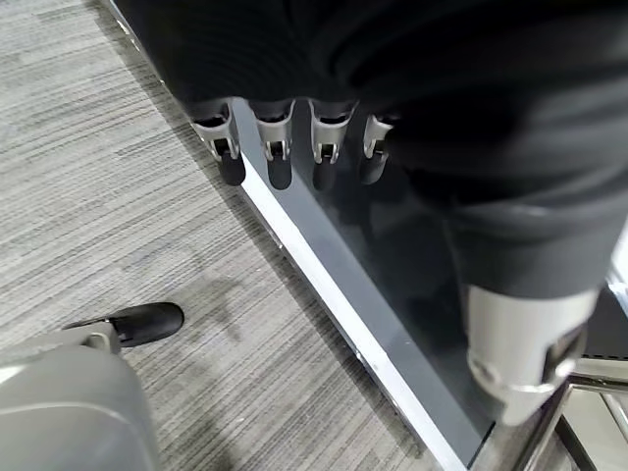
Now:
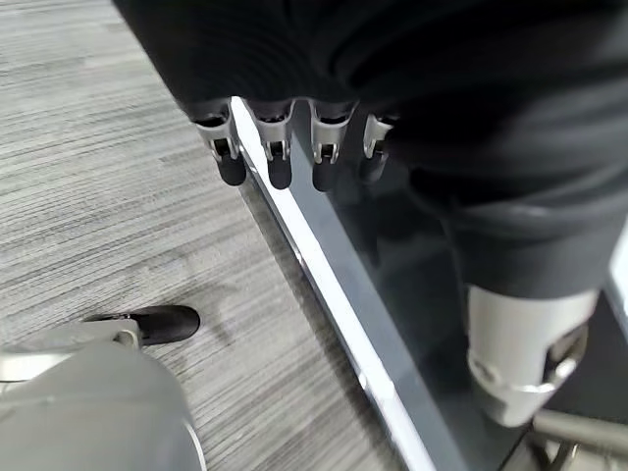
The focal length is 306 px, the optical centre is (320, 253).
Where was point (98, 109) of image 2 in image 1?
[40, 108]
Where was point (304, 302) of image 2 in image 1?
[289, 282]
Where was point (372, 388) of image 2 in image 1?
[365, 357]
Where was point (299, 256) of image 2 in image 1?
[276, 238]
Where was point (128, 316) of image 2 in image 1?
[106, 320]
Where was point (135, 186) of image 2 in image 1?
[94, 185]
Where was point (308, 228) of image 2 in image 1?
[280, 205]
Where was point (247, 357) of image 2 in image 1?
[239, 343]
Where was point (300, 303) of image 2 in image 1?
[285, 283]
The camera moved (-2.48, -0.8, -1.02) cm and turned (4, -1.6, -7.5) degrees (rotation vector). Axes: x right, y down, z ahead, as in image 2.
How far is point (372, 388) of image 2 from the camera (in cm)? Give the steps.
Match in image 1: (365, 357)
Lens distortion: small
With the camera's turn undone = (365, 357) rotated by (-4, 1.6, 7.5) degrees = (359, 388)
Disparity in x = 359 − 372 = -13 px
Pixels from centre = 359 − 320 = 39 px
Depth = (focal length × move right − pixels from centre × move ahead) ÷ disparity = (306 × (-2.48) − 39 × (-1.02)) ÷ (-13) = (-758.88 − (-39.78)) ÷ (-13) = -719.1 ÷ (-13) = 55.3 cm
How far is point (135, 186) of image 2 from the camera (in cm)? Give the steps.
Match in image 1: (94, 185)
Lens distortion: small
With the camera's turn undone = (94, 185) rotated by (-4, 1.6, 7.5) degrees = (119, 181)
Disparity in x = 119 − 135 = -16 px
Pixels from centre = 119 − 320 = -201 px
Depth = (focal length × move right − pixels from centre × move ahead) ÷ disparity = (306 × (-2.48) − (-201) × (-1.02)) ÷ (-16) = (-758.88 − 205.02) ÷ (-16) = -963.9 ÷ (-16) = 60.2 cm
